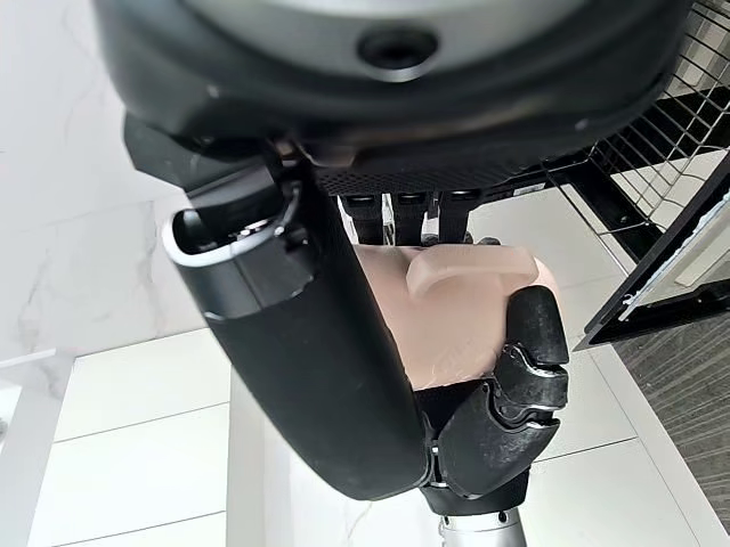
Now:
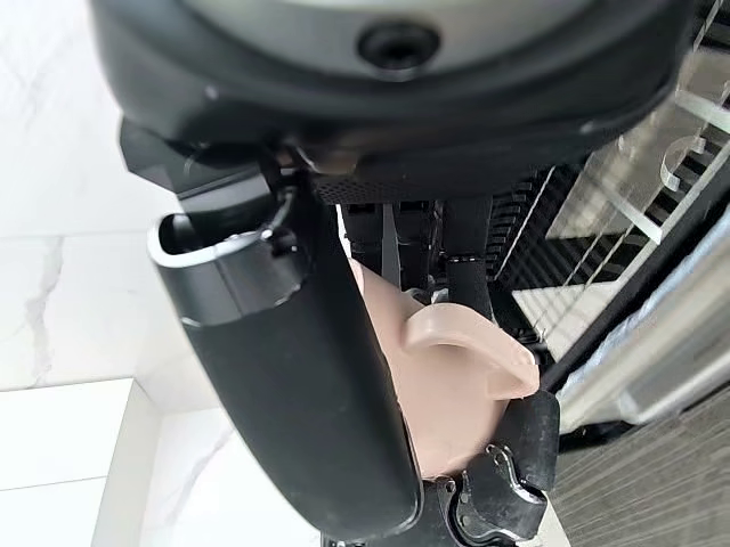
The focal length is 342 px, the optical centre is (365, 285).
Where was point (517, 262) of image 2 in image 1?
[609, 138]
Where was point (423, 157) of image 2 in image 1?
on the gripper
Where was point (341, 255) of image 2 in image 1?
on the gripper
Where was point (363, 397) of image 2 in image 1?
on the gripper
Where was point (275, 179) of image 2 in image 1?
on the gripper
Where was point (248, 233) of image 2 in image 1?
moved
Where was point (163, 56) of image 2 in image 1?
on the gripper
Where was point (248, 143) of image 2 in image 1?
on the gripper
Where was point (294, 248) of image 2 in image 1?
on the gripper
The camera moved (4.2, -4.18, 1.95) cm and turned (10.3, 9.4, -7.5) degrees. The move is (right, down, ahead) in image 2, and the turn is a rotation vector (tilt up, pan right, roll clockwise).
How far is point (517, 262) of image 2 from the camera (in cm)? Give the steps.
Same point in image 1: (609, 138)
Lens distortion: small
With the camera's turn undone = (609, 138) rotated by (-10.3, -9.4, 7.5) degrees = (534, 241)
Shift in y = 241 - 262 = -21 px
Pixels from centre = 241 - 285 = -44 px
Depth = (focal length * move down - pixels from centre * move ahead) / shift = (342 * (-4.18) - (-44) * 1.95) / (-21) = (-1429.56 - (-85.8)) / (-21) = -1343.76 / (-21) = 64.0 cm
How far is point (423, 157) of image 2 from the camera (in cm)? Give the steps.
Same point in image 1: it moves with the camera, so can't triangulate
Depth: about 6.4 cm
